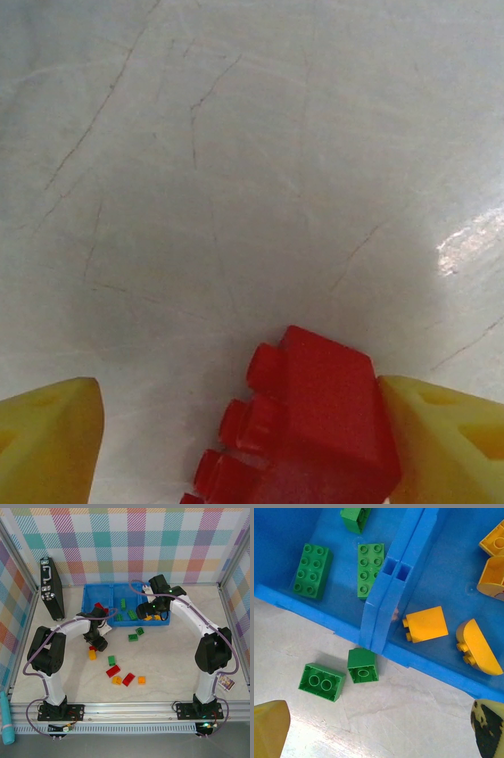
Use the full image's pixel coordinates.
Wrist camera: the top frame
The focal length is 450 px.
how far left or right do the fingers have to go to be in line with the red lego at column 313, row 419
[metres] 0.013 metres right
